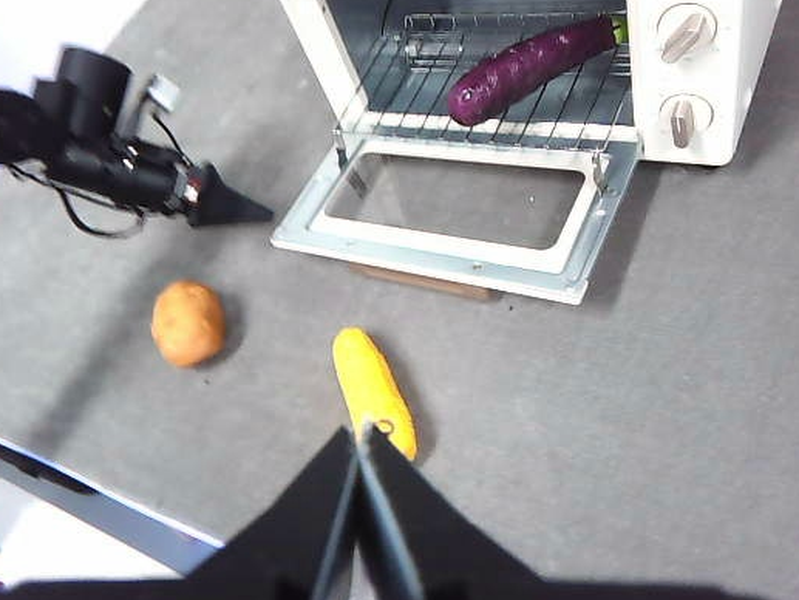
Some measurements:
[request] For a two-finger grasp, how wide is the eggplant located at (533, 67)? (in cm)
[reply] 4.2 centimetres wide.
